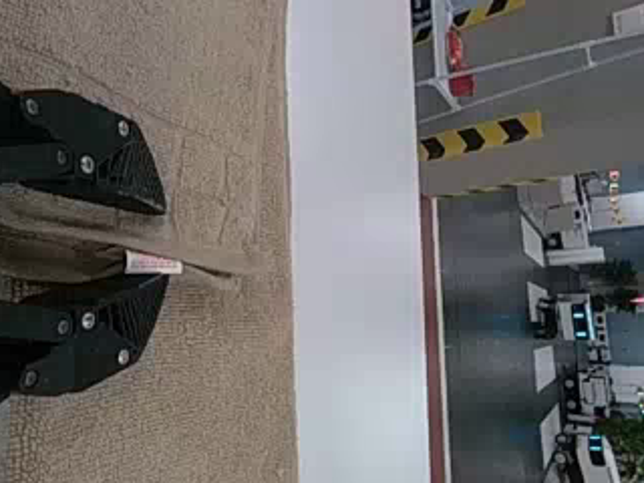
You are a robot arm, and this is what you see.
- farther one between point x=584, y=391 and point x=451, y=409: point x=584, y=391
- point x=504, y=282 compared to point x=411, y=447, nearer: point x=411, y=447
- point x=471, y=316 observed depth: 12 feet
